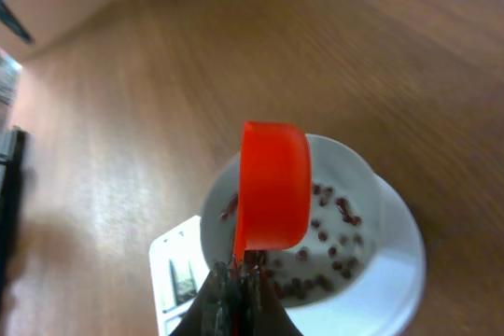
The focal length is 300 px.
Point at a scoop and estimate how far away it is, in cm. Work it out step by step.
Location: (274, 188)
Edges: (239, 192), (310, 197)
Size in pixels = sqrt((310 - 239)^2 + (197 - 192)^2) = 71 px
Physical size: about 2.3 cm
Distance from the camera = focal length * physical size / size in pixels = 300 * 2.3 / 71 = 9.7 cm
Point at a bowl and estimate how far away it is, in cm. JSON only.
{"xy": [312, 270], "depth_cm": 20.9}
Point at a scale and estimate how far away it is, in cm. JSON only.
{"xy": [371, 309], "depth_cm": 18.8}
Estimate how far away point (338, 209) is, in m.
0.224
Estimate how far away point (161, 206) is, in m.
0.349
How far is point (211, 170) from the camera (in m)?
0.350
